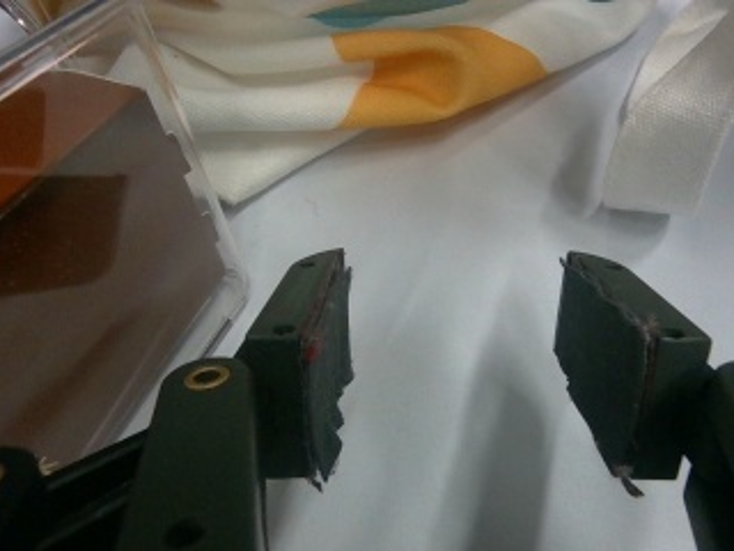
> Need to know how much deeper pixel (x=475, y=129) is than the strap at (x=686, y=127). Measure in m. Number only.
0.068
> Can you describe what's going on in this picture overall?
Two dark gripper jaws with ragged pads are open above a plain white surface. A clear container with brown and orange-red areas is on the left, and a white cloth with orange and teal patches lies at the back. A pale band of woven material is at the upper right.
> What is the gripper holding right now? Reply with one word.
Nothing
> If I'm looking through this camera, how far away is pixel (x=634, y=180), in m? Number only.
0.121
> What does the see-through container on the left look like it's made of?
It looks like it's made of clear, hard plastic.
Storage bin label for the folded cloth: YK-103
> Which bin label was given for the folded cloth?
The bin label for the folded cloth is YK-103.
